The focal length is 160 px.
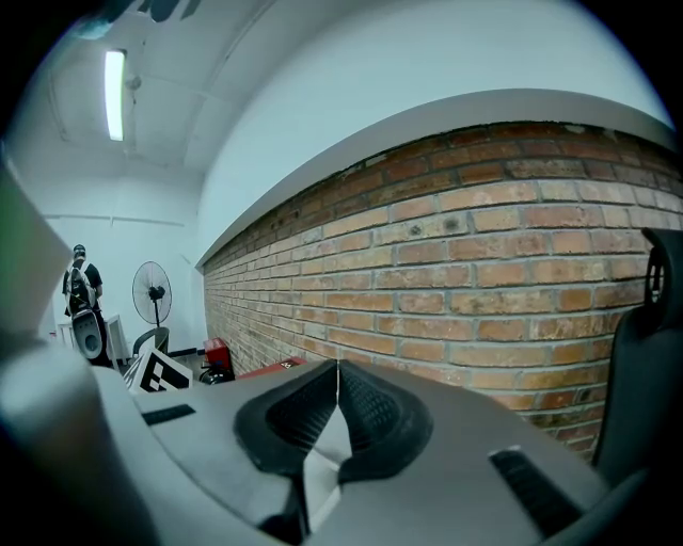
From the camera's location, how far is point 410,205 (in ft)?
1.190

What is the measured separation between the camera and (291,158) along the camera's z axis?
1.392 feet

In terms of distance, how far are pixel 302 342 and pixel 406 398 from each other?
598 mm

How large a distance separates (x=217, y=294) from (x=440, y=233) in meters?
1.886

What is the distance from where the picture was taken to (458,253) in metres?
0.302

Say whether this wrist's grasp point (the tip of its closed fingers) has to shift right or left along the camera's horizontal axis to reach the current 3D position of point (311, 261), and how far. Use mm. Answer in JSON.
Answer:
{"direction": "left", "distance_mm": 103}

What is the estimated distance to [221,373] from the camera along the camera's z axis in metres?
0.986

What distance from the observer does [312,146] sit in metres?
0.371

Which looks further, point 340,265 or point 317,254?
point 317,254

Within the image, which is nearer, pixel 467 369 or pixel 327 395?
pixel 327 395

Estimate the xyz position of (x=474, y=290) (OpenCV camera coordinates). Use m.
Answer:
(0.276, 0.032, 0.280)

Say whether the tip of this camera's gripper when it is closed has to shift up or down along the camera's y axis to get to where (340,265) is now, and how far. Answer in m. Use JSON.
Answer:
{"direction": "up", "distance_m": 0.084}

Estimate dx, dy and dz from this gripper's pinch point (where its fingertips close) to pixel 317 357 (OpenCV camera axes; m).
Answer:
(-0.082, 0.245, 0.434)

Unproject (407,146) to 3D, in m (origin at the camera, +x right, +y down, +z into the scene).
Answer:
(0.178, -0.353, 0.354)

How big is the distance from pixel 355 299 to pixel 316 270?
18.0 cm

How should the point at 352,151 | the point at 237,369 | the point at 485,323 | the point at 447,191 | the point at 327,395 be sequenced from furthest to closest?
the point at 237,369
the point at 352,151
the point at 447,191
the point at 485,323
the point at 327,395

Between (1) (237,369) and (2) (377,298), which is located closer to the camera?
(2) (377,298)

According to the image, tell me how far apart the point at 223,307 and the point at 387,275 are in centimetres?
149.9

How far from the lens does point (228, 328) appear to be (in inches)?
46.07

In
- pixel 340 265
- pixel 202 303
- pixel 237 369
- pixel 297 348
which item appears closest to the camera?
pixel 340 265

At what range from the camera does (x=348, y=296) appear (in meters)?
0.468

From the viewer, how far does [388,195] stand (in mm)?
395

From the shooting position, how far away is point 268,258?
74.7 cm

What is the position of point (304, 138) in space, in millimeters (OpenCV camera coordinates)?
(-113, -414, 392)

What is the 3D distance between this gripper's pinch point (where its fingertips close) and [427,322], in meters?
0.313

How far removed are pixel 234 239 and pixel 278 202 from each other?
0.747m

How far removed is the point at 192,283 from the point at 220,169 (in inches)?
68.07
